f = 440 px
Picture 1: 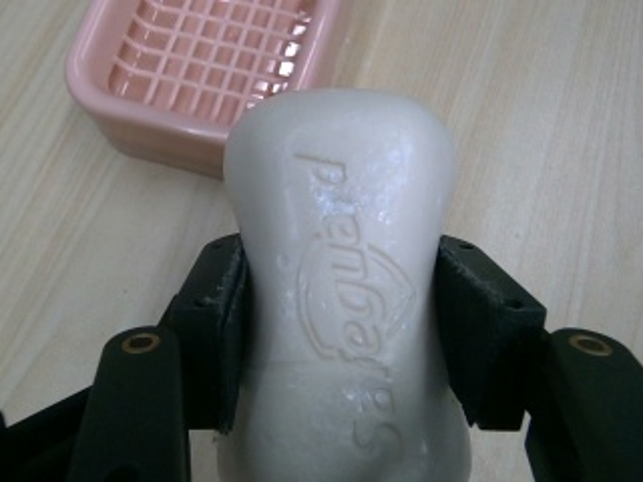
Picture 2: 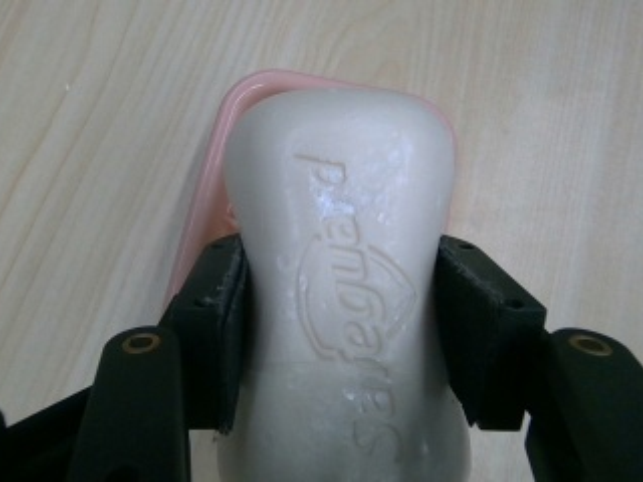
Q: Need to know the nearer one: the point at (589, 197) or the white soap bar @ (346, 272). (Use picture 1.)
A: the white soap bar @ (346, 272)
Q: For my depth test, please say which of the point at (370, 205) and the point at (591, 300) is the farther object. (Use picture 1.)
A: the point at (591, 300)
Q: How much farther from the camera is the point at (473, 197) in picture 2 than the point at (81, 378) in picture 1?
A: 3.3 cm
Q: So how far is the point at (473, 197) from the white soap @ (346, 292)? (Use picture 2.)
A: 12.9 cm
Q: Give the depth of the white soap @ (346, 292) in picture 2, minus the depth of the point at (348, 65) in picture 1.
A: -11.0 cm
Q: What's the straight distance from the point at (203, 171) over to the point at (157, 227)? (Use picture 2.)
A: 4.1 cm
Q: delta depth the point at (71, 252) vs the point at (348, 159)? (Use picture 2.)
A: 9.4 cm
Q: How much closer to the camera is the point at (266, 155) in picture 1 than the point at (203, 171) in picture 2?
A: 7.2 cm
